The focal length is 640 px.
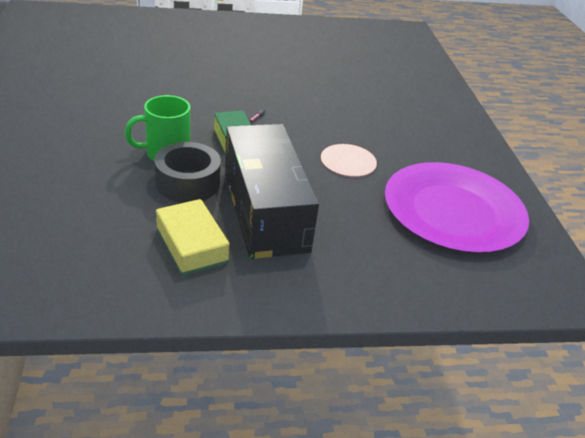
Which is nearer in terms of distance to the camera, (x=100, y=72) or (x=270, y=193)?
(x=270, y=193)

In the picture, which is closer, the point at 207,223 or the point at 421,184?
the point at 207,223

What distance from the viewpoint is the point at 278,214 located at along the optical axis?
35.51 inches

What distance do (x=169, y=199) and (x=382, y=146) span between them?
43.4 centimetres

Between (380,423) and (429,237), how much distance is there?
0.880 metres

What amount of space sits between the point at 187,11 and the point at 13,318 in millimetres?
1062

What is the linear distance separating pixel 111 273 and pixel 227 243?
16.7 cm

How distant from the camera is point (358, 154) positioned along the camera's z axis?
3.901ft

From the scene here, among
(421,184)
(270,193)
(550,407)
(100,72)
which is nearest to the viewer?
(270,193)

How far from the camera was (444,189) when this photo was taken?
1.128m

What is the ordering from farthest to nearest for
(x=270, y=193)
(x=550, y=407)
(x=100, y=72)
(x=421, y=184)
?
(x=550, y=407) → (x=100, y=72) → (x=421, y=184) → (x=270, y=193)

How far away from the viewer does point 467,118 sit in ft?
4.418

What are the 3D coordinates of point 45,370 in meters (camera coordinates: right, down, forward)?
(-0.673, 0.413, 1.735)

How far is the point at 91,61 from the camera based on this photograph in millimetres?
1376

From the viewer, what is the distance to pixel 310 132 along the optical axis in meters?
1.239

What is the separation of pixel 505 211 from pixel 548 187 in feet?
5.719

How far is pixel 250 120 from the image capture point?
4.072ft

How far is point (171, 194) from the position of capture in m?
1.027

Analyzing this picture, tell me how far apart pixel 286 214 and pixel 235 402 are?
0.964 meters

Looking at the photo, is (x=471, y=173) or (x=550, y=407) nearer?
(x=471, y=173)

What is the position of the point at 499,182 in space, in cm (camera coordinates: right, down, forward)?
(37.0, -6.5, 113.8)

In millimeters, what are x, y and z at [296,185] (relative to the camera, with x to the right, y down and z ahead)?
(6, -49, 937)

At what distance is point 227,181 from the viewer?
42.77 inches
